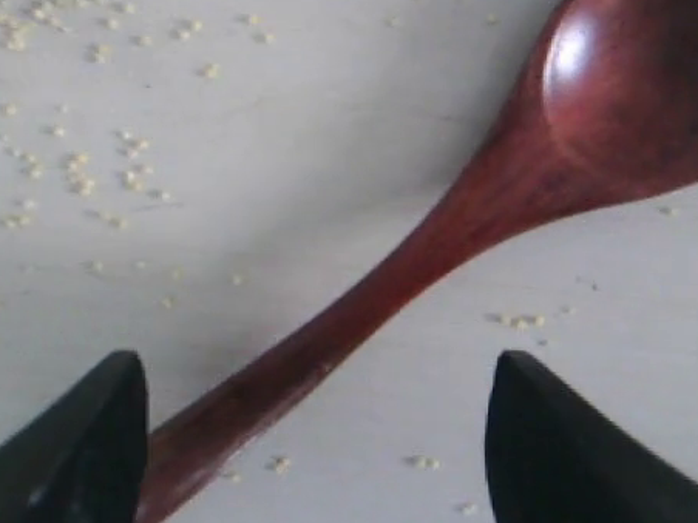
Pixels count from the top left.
Depth estimate for the point at (666, 329), please. Round it. 6 inches
Say how far the point at (380, 68) is from the point at (680, 347). Round it. 3 inches
Would you say the point at (686, 307) sits under 7.4 inches away from the camera? yes
Guess how far the point at (19, 313) is from the lens. Round it. 6 inches
